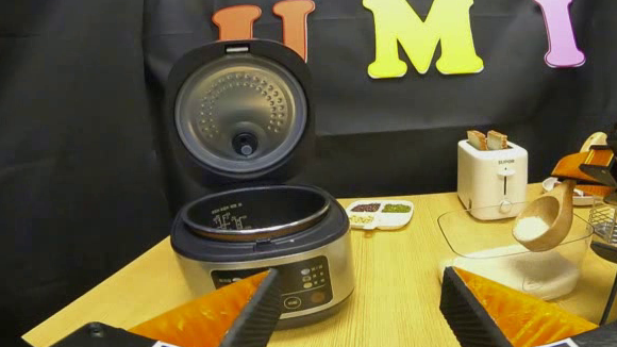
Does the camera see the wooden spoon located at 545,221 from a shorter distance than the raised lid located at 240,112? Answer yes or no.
Yes
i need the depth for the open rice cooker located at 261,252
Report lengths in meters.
Its depth is about 0.338 m.
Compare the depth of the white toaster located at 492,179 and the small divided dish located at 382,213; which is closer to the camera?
The white toaster is closer to the camera.
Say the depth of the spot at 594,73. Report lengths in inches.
The spot at 594,73 sits about 30.8 in away.
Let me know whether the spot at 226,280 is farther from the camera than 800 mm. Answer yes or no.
No
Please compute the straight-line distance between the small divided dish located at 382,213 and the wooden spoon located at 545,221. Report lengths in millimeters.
Roughly 434 mm.
